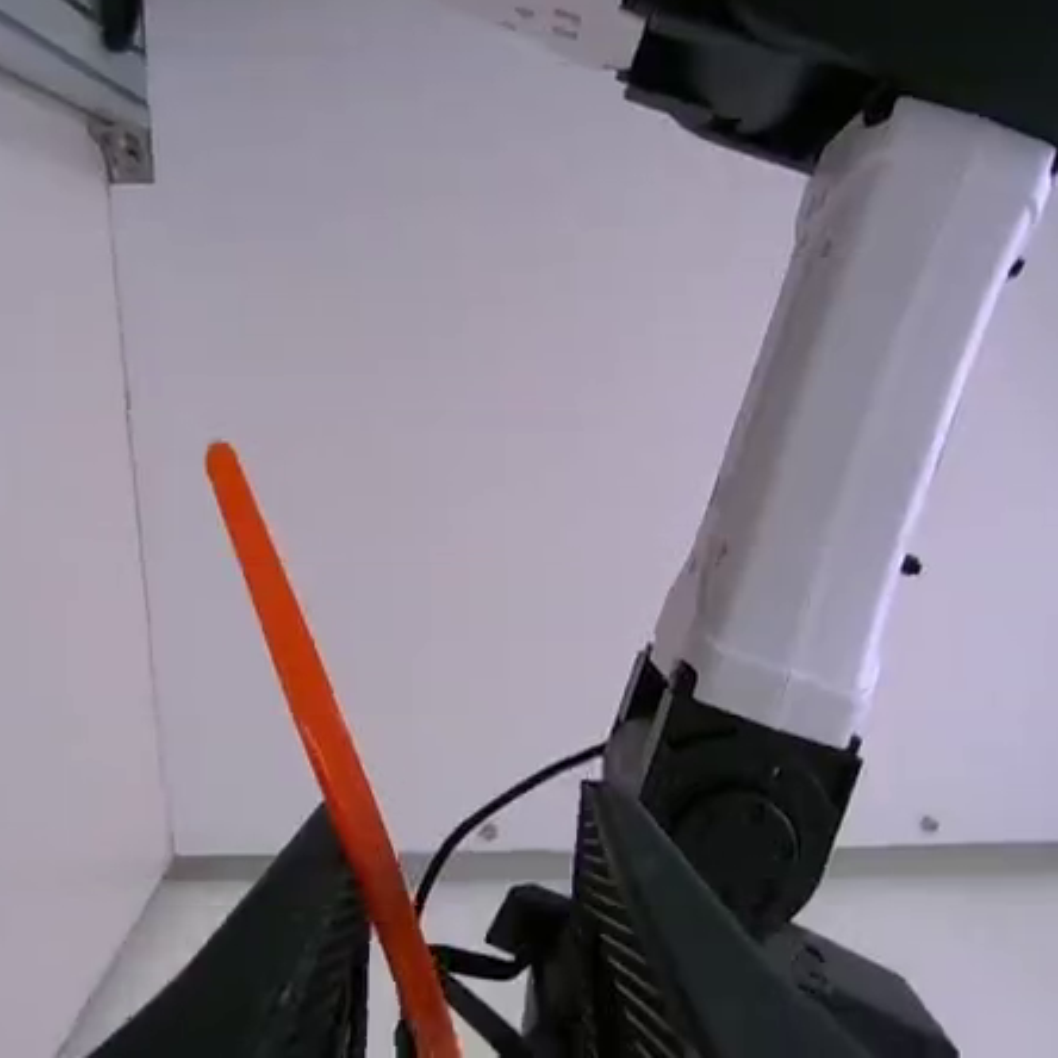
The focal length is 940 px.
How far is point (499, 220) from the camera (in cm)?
77.5
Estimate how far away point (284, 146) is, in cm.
76.4
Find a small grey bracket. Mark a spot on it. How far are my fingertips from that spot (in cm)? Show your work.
Where the fingertips would meet: at (484, 839), depth ≈ 9.5 cm
Small grey bracket: at (122, 141), depth ≈ 75.1 cm
Ahead = object depth − fingertip depth = 75.1 − 9.5 = 65.6 cm
Right of the fingertips ≈ -28.7 cm
Down from the fingertips ≈ -32.2 cm
Total distance = √(ahead² + right² + down²) = √(65.6² + (-28.7)² + (-32.2)²) = 78.5 cm
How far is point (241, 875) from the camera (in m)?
0.89
